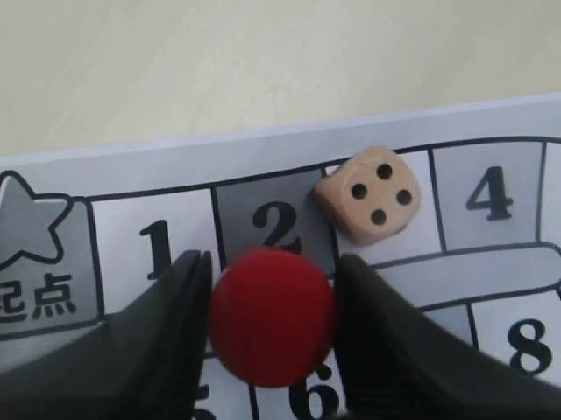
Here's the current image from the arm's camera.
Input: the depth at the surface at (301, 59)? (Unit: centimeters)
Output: Approximately 17.8 cm
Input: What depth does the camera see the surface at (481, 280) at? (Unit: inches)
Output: Approximately 7.0 in
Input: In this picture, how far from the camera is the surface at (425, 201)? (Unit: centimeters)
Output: Approximately 17.9 cm
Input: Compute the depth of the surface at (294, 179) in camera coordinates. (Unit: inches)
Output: Approximately 6.9 in
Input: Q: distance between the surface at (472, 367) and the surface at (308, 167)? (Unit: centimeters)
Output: Approximately 11.6 cm
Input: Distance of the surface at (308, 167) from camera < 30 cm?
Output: Yes
